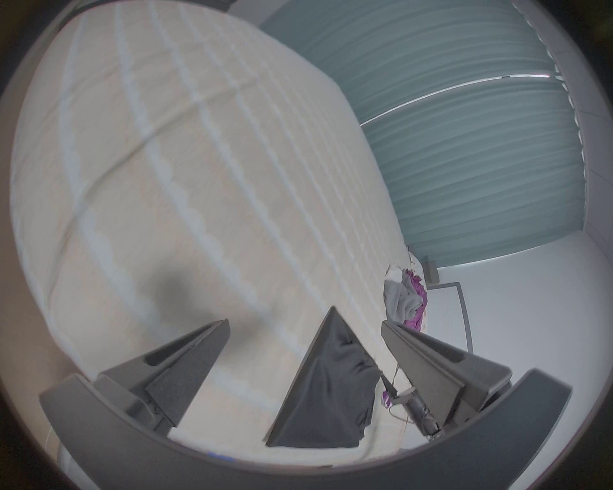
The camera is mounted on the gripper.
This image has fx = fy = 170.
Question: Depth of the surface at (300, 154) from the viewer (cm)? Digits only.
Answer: 28.5

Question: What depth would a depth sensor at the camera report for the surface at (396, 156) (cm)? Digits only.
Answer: 125.0

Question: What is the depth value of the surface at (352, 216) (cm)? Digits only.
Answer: 41.4

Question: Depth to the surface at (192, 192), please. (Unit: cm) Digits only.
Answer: 13.2

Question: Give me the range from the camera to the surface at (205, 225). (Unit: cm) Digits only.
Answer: 13.9

